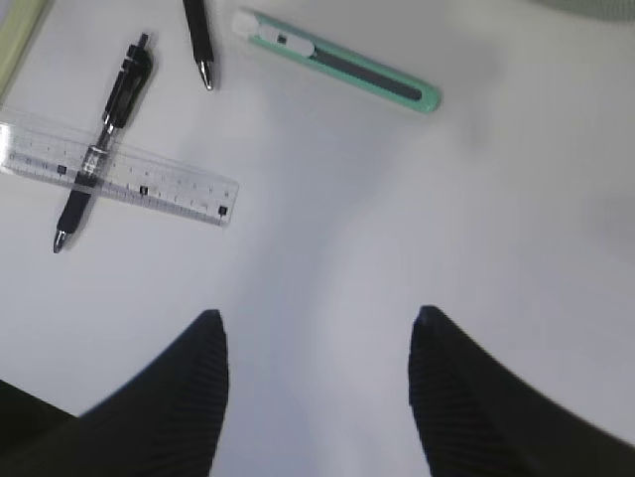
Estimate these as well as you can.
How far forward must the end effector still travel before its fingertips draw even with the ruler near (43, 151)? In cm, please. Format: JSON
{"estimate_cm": 21}
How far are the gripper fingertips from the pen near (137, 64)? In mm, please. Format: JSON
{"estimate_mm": 236}
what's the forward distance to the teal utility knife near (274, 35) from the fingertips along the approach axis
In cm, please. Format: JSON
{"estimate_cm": 21}
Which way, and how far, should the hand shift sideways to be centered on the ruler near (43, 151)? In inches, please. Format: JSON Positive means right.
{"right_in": -7}
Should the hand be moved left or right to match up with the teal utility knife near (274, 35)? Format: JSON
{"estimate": "left"}
